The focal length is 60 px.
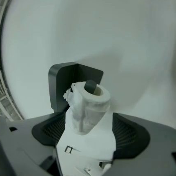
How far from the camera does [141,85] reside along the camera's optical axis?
0.546 ft

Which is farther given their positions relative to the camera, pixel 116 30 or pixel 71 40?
pixel 71 40

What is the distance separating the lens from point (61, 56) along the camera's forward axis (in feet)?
0.61

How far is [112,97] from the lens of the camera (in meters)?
0.20

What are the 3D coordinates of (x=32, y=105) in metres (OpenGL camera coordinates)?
(-0.451, -0.150, -0.396)

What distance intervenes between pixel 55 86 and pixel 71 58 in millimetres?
115

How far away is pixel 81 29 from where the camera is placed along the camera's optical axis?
0.14 metres

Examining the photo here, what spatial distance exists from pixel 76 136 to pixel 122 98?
0.43m

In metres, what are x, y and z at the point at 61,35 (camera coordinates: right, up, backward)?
(-0.089, 0.175, -0.154)

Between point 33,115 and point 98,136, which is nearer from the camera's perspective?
point 98,136

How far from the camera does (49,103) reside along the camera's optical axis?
31.3 cm

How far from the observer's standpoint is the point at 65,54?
181 mm

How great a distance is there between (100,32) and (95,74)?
0.12 meters

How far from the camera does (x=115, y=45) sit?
13.9cm

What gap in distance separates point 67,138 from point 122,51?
71.9 centimetres

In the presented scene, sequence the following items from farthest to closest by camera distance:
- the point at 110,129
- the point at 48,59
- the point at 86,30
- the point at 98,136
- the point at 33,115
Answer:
1. the point at 33,115
2. the point at 98,136
3. the point at 110,129
4. the point at 48,59
5. the point at 86,30

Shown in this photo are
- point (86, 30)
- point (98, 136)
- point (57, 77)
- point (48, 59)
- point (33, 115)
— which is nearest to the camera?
point (57, 77)

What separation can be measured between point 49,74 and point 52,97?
5.4 cm

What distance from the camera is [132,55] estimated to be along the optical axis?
0.458 feet

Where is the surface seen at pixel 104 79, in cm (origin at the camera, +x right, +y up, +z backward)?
(5.0, 2.6, -18.8)

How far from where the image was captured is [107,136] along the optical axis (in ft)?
1.04

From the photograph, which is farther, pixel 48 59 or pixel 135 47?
pixel 48 59

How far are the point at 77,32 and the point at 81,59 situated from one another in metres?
0.09
